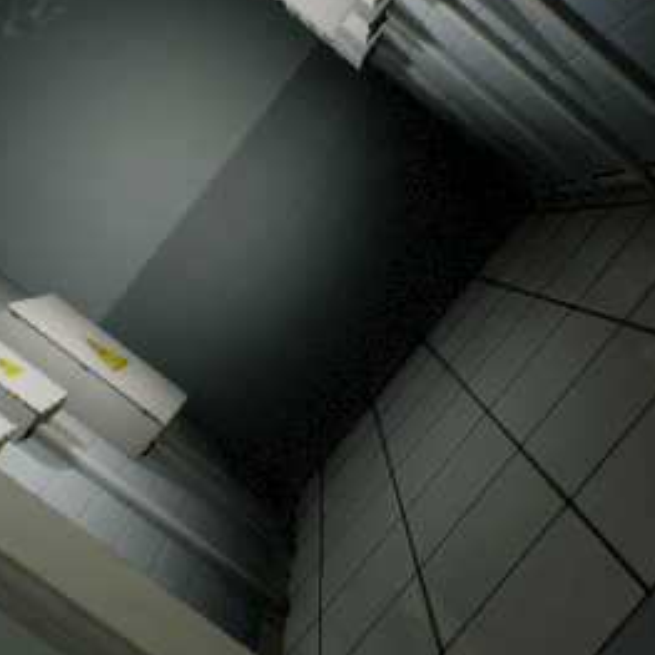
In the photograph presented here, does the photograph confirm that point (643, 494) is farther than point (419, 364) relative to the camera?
No

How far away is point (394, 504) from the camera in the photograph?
3.18 m

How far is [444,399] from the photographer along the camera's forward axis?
11.7ft

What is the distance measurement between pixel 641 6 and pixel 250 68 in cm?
311

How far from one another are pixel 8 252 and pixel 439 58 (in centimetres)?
287

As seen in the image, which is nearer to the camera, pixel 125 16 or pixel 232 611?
pixel 232 611

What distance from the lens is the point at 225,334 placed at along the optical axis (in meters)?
4.94

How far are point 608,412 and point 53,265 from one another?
372 cm

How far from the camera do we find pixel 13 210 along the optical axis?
485cm

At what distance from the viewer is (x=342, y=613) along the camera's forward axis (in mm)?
2846

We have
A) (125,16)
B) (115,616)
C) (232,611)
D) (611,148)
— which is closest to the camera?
(115,616)

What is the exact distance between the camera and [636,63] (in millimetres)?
2283

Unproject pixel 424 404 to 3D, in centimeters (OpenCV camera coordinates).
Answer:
(48, 37, 382)

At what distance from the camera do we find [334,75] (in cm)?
475

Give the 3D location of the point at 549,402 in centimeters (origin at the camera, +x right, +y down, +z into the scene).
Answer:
(71, 24, 250)

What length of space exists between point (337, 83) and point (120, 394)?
2.28 m

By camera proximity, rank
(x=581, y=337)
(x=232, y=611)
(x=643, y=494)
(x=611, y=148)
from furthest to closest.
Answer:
1. (x=232, y=611)
2. (x=611, y=148)
3. (x=581, y=337)
4. (x=643, y=494)

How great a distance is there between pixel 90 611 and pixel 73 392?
2673 mm

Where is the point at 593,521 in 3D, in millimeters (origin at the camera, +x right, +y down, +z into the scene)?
(615, 444, 1799)

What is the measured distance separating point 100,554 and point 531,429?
1507 millimetres

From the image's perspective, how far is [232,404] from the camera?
16.4 ft

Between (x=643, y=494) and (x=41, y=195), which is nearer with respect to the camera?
(x=643, y=494)

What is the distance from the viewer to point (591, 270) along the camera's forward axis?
9.89 feet
